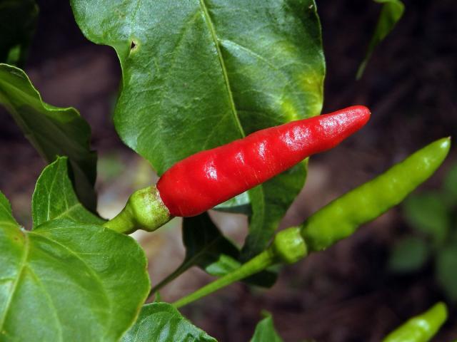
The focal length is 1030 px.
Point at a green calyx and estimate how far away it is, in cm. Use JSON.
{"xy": [141, 212], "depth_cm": 18.2}
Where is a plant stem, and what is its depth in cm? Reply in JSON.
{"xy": [232, 276], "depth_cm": 20.2}
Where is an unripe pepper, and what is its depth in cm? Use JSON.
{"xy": [340, 221], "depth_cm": 19.9}
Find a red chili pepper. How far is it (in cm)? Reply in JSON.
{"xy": [252, 159], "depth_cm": 17.7}
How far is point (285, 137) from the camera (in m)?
0.177
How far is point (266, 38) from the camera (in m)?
0.182
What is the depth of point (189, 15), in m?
0.179
